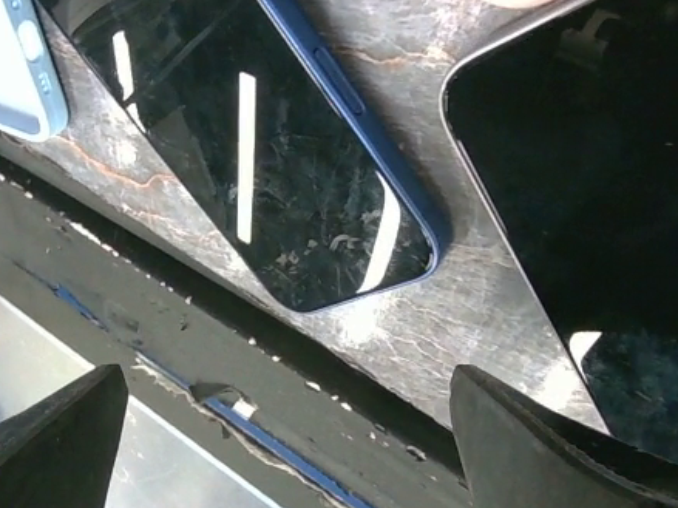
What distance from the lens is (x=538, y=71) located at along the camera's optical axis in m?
0.108

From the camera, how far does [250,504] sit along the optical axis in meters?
0.325

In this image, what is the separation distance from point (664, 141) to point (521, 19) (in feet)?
0.105

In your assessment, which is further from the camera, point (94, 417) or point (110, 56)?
point (110, 56)

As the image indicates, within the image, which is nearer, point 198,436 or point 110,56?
point 110,56

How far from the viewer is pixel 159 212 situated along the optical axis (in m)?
0.217

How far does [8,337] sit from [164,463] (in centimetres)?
14.8

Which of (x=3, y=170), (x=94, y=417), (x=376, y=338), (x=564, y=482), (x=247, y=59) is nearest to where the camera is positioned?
(x=564, y=482)

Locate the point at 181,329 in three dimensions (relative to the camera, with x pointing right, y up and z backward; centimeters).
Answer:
(-6.9, -3.3, -25.7)

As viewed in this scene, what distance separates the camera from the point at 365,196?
148mm

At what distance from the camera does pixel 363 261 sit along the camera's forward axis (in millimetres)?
161

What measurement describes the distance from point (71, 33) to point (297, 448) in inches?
7.19

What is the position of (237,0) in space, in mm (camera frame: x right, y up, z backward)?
(-23, 56, -135)

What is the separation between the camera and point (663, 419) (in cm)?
13.8

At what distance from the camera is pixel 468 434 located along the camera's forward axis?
0.431 ft

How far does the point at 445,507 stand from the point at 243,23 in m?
0.178

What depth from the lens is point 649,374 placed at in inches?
5.21

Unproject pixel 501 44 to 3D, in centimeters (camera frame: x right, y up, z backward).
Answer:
(2.8, 3.6, -10.8)

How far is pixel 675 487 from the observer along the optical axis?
75 mm

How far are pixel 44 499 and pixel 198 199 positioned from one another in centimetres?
10.8

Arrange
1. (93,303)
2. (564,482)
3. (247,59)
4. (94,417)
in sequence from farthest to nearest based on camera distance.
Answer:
(93,303)
(247,59)
(94,417)
(564,482)

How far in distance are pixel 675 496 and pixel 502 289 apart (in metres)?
0.084

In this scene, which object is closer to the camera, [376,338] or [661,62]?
[661,62]
